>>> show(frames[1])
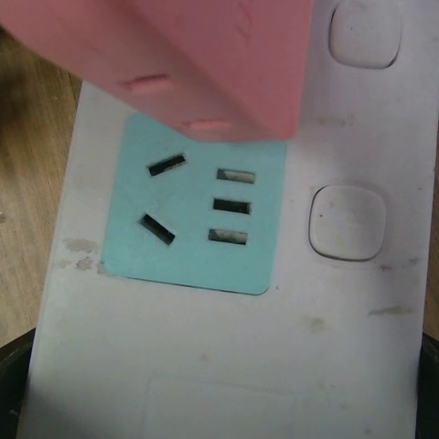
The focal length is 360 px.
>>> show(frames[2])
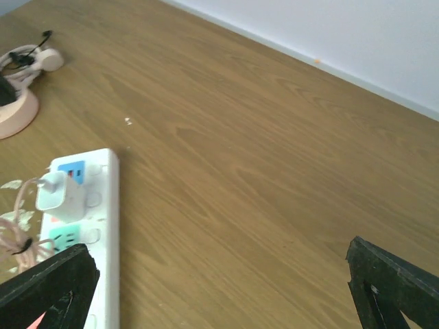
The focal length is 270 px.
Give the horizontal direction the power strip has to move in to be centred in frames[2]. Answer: right
